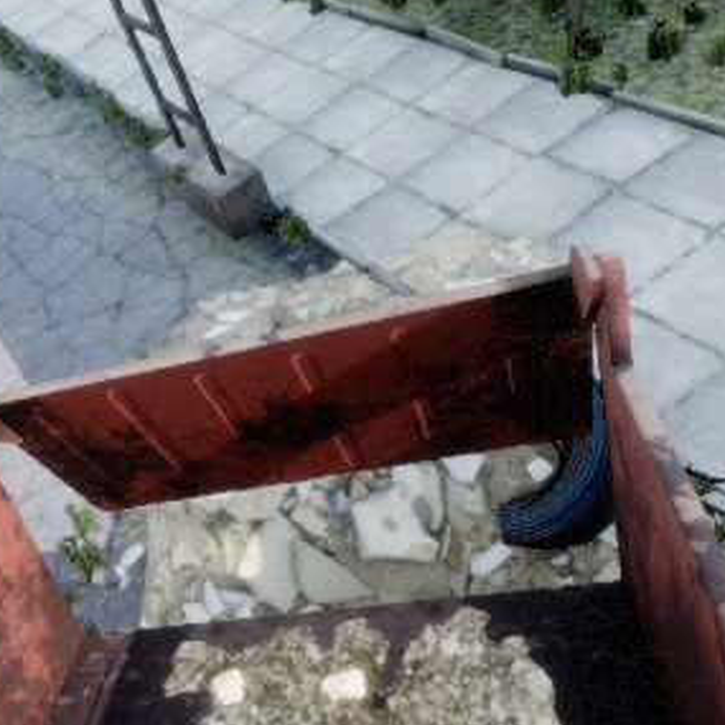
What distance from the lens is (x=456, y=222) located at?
8.52 m

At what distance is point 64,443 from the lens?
14.3ft

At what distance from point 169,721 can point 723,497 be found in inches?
153

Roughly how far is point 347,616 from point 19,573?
1.78 metres

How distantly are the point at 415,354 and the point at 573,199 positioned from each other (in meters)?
4.81

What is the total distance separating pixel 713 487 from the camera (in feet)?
18.8

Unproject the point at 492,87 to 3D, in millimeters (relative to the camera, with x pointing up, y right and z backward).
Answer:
(2975, 1324, -9935)

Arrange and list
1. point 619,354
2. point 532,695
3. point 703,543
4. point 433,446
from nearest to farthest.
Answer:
point 703,543 → point 619,354 → point 532,695 → point 433,446

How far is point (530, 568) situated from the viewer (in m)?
5.39

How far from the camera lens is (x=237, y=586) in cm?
550

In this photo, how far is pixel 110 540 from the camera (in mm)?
6786

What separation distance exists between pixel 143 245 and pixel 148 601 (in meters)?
5.02

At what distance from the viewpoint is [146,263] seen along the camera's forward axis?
948cm

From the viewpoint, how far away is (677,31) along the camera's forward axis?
30.3 feet

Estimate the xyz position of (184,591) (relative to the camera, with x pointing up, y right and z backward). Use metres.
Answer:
(-1.70, -1.32, -5.74)

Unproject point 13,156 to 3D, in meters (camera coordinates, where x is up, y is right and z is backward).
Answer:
(3.20, -5.45, -12.36)

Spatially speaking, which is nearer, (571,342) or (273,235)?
(571,342)

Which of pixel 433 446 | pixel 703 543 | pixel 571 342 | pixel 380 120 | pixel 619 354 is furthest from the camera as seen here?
pixel 380 120

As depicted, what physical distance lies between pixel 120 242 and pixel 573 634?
25.3 feet

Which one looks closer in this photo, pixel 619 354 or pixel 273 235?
pixel 619 354

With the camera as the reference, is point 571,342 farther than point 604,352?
Yes

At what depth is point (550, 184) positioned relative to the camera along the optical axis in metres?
8.47

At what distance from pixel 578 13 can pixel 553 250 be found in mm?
3132
